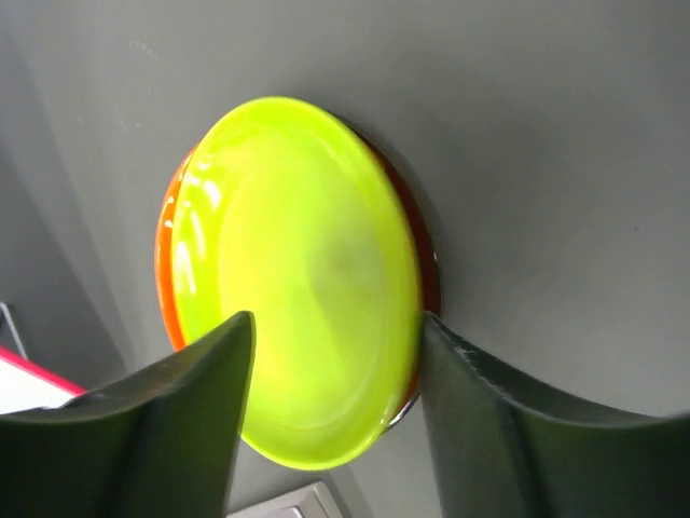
The lime plate seen at [312, 281] within 74 mm of the fingers' ends? (yes/no)
Yes.
In 3D, how far are the fingertips from the lime-green round plate seen at [303, 247]? Use mm. Digits only.
42
